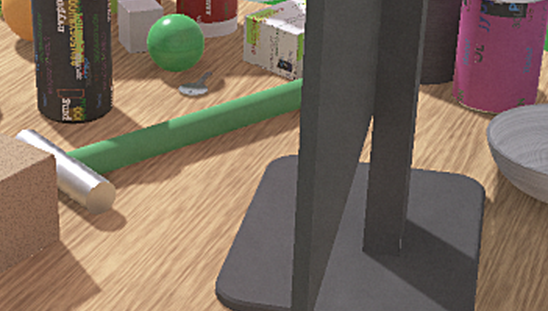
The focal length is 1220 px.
Q1. What margin of depth does the spot at (19, 11) have over the monitor at (341, 97) (centimeters)? Answer in JSON.
A1. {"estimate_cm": 54}

Q2. What's the camera depth reading for the spot at (110, 92) (centimeters)? Answer in JSON.
A2. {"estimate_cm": 105}

Q3. Does the gap between the lens and the spot at (272, 91) exceed 60 cm? Answer in JSON.
A3. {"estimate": true}

Q4. Which would the camera see as farther away: the spot at (220, 153) or the spot at (355, 108)? Answer in JSON.
A4. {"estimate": "spot at (220, 153)"}

Q5. Is the spot at (177, 75) nearer than 300 cm to the camera or not? Answer in JSON.
A5. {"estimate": true}

